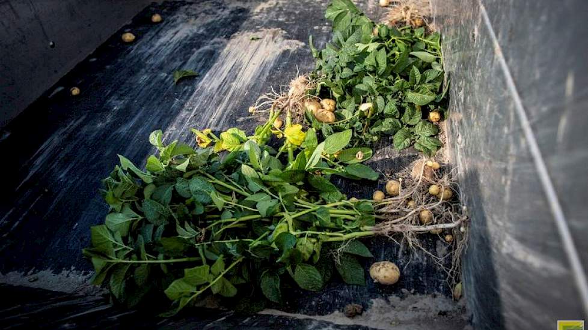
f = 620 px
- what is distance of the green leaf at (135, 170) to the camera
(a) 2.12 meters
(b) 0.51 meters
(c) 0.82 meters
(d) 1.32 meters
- (d) 1.32 meters
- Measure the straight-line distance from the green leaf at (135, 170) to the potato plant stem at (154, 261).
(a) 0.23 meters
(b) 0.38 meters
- (a) 0.23 meters
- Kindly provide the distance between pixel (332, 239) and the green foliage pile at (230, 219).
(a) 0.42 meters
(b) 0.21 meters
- (b) 0.21 meters
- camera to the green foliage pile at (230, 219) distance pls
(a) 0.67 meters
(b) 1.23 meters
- (b) 1.23 meters
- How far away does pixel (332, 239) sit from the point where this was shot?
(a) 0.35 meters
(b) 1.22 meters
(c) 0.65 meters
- (b) 1.22 meters
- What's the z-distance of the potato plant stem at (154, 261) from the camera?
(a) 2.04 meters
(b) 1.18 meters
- (b) 1.18 meters
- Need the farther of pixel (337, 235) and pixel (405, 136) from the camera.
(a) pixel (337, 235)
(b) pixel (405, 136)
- (b) pixel (405, 136)
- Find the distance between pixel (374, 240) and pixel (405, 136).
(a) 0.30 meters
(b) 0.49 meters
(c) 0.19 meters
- (a) 0.30 meters
